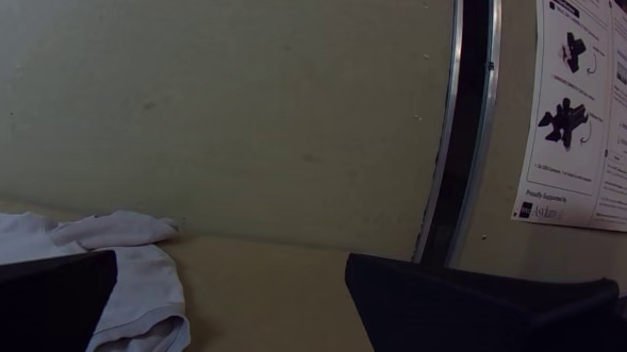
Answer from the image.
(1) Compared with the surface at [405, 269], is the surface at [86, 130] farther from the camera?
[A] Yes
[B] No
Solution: A
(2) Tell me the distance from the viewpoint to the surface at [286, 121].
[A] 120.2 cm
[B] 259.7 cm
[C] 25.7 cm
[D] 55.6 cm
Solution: D
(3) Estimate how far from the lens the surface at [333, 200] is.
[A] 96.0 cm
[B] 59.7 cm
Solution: B
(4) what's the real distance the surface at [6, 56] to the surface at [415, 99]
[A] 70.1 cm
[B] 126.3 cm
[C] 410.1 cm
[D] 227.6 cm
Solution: A
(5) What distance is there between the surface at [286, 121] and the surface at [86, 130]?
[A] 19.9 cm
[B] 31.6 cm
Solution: B
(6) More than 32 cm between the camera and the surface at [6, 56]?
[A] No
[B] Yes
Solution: B
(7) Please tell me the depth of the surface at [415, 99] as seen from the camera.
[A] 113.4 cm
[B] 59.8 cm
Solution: B
